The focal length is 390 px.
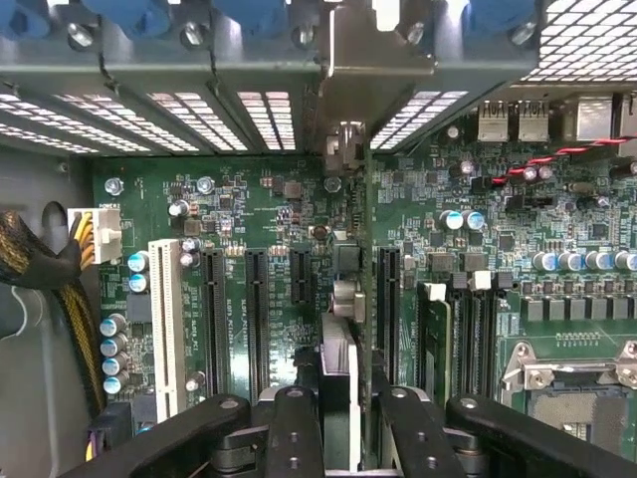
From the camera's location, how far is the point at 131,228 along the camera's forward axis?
0.182 meters

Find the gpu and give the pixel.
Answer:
(343, 298)

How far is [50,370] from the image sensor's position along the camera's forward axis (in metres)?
0.160

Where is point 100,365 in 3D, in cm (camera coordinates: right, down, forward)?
(-10.2, 5.7, 18.1)

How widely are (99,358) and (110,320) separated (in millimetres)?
19

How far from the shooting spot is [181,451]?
0.083 metres

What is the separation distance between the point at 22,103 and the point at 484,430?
13.4 centimetres

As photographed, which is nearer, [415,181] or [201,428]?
[201,428]

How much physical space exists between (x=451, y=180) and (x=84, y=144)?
0.156 m

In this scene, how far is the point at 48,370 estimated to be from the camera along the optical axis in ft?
0.521

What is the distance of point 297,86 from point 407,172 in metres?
0.110

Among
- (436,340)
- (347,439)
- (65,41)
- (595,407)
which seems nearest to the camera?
(65,41)

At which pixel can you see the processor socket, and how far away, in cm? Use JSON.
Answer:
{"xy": [573, 383], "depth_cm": 19.3}

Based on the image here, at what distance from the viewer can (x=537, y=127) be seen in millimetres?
167

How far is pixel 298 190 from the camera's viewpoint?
0.595ft

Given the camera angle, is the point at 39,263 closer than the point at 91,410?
Yes

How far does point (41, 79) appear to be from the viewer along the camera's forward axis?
0.253ft

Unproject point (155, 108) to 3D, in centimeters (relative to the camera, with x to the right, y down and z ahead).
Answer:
(-4.1, -3.4, 9.9)

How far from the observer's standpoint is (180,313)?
18.1 centimetres
